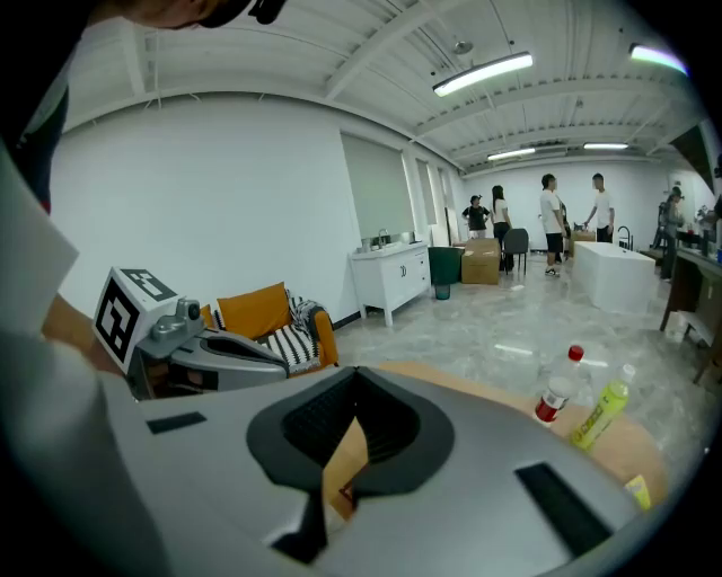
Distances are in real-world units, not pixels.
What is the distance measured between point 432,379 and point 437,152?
14.643 ft

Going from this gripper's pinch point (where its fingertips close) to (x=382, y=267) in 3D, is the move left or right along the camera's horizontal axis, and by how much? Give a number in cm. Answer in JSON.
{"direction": "right", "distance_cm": 23.1}

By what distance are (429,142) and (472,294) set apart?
317.7cm

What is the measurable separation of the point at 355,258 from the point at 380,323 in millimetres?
791

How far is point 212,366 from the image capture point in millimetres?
101

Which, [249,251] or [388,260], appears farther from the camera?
[388,260]

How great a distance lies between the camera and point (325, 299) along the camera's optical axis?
181.4cm

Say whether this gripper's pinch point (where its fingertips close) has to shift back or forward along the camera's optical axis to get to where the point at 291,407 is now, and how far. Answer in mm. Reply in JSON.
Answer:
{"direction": "back", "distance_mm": 45}

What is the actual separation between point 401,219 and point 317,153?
1.746 metres

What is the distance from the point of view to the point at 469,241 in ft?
9.116

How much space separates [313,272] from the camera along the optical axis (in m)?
1.704

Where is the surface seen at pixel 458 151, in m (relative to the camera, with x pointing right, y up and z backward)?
(2.477, 3.358, -3.259)

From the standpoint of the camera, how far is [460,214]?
4.234 m

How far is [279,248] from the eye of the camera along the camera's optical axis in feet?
4.821

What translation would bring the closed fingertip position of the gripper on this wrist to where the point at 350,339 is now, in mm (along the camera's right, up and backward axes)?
(-94, -515, -1587)

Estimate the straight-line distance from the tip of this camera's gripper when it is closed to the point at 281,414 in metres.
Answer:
0.056

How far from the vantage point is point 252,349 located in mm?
151

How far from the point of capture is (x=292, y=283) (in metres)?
1.573

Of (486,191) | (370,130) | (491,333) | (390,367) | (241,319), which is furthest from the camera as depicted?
(486,191)

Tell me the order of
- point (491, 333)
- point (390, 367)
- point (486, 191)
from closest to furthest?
1. point (390, 367)
2. point (491, 333)
3. point (486, 191)

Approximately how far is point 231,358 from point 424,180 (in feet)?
13.748

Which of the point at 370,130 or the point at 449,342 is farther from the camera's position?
the point at 370,130

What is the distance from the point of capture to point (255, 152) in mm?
1204

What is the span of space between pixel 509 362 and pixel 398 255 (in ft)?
4.579

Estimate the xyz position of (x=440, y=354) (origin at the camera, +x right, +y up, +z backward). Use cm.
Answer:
(63.6, -55.3, -121.5)

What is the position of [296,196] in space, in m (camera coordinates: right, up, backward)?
(-0.635, 0.876, -1.517)

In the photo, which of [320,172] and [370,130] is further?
[370,130]
